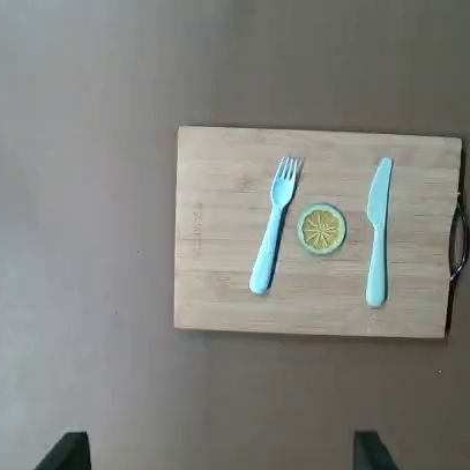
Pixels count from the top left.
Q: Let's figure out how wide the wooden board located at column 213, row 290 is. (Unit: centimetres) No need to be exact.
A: 24 centimetres
